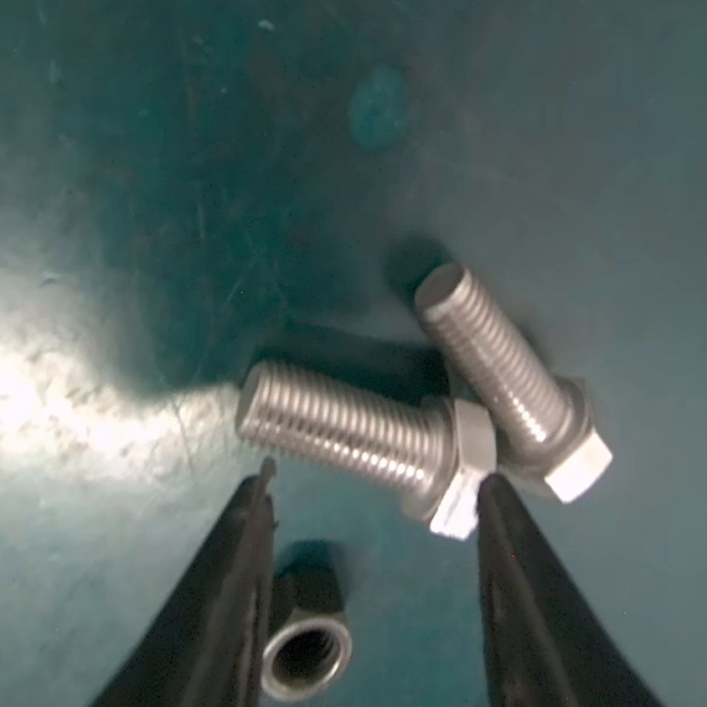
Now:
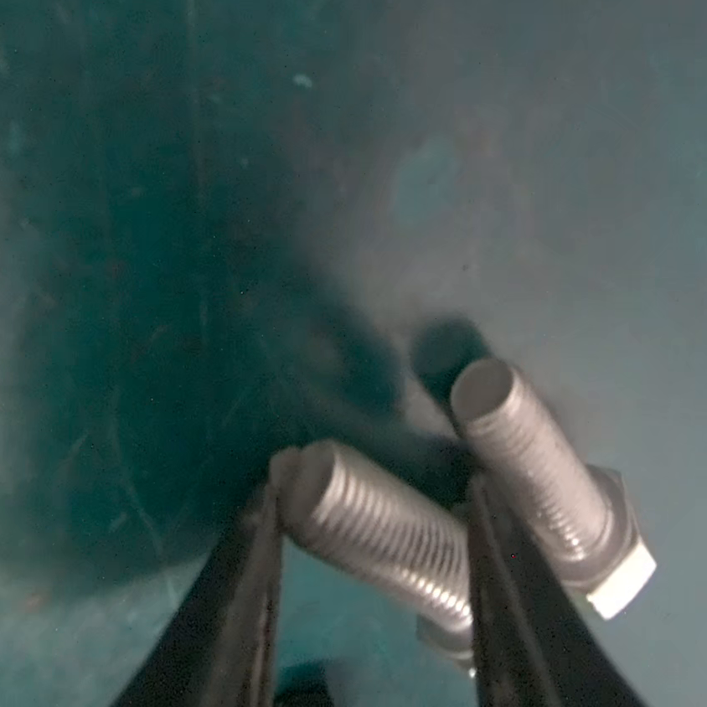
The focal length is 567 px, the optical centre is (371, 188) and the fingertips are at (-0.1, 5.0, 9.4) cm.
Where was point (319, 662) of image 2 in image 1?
[322, 541]
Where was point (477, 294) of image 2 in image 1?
[436, 208]
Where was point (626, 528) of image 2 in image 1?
[582, 421]
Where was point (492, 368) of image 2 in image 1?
[450, 271]
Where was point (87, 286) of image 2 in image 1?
[109, 186]
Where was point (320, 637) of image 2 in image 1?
[321, 519]
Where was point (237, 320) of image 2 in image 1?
[227, 220]
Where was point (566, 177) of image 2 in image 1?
[512, 105]
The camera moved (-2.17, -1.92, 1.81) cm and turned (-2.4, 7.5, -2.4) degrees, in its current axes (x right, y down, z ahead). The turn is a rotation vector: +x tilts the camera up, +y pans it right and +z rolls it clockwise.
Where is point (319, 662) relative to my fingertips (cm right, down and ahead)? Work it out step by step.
In image 1: (322, 541)
Lens distortion: small
Corrected for the turn = (322, 541) rotated by (2.4, -7.5, 2.4) degrees = (234, 512)
Shift in y = 512 − 662 = -150 px
Pixels from centre = 512 − 188 = 324 px
Depth = (focal length × move down − pixels from centre × move ahead) ÷ shift = (567 × (-1.92) − 324 × 1.81) ÷ (-150) = (-1088.64 − 586.44) ÷ (-150) = -1675.08 ÷ (-150) = 11.2 cm
Right of the camera ≈ -1.1 cm
Down from the camera ≈ 8.8 cm
Offset = (right, down, depth) − fingertips = (-1.1, 8.8, 11.2) − (-0.1, 5.0, 9.4) = (-1.0, 3.8, 1.8) cm
Between the fingers? no
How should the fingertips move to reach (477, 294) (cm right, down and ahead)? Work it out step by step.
In image 1: (436, 208)
Lens distortion: small
Corrected for the turn = (436, 208) rotated by (2.4, -7.5, 2.4) degrees = (361, 185)
Shift in x = 361 − 477 = -116 px
Pixels from centre = 361 − 371 = -10 px
Depth = (focal length × move right − pixels from centre × move ahead) ÷ shift = (567 × (-2.17) − (-10) × 1.81) ÷ (-116) = (-1230.39 − (-18.1)) ÷ (-116) = -1212.29 ÷ (-116) = 10.5 cm
Right of the camera ≈ 1.9 cm
Down from the camera ≈ 1.8 cm
Offset = (right, down, depth) − fingertips = (1.9, 1.8, 10.5) − (-0.1, 5.0, 9.4) = (2.0, -3.2, 1.1) cm
Between the fingers? no
